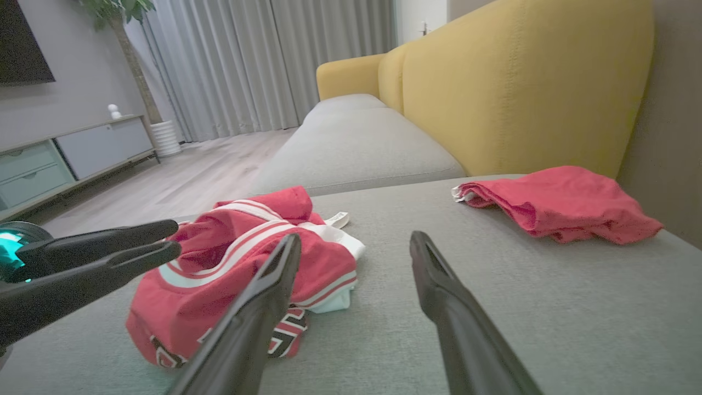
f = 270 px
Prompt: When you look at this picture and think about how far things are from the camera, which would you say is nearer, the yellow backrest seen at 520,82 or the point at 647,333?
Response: point at 647,333

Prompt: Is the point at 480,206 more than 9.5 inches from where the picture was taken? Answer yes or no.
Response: Yes.

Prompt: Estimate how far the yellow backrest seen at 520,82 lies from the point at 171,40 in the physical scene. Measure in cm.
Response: 408.0

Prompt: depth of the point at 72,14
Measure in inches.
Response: 86.6

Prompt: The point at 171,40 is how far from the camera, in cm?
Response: 313.9

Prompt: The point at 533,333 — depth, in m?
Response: 0.192

